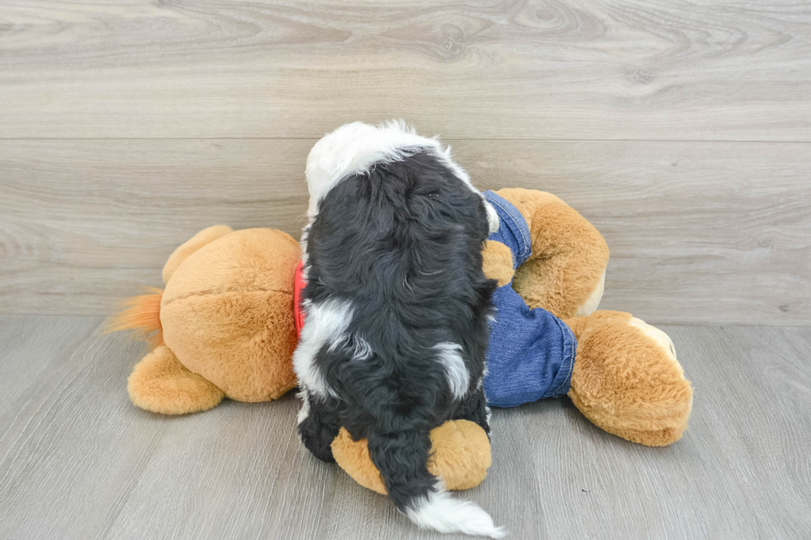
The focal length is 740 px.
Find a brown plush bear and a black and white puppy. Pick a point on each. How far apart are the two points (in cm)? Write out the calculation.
Brown plush bear: pixel (259, 334), depth ≈ 64.4 cm
Black and white puppy: pixel (395, 308), depth ≈ 52.2 cm
Offset in the image plane ≈ 12.5 cm
Depth offset = 64.4 - 52.2 = 12.2 cm
Distance = sqrt(offset in the image plane^2 + depth offset^2) = sqrt(12.5^2 + 12.2^2) = 17.5 cm
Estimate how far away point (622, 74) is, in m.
0.696
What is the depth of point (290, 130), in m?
0.727
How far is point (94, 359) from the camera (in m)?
0.763
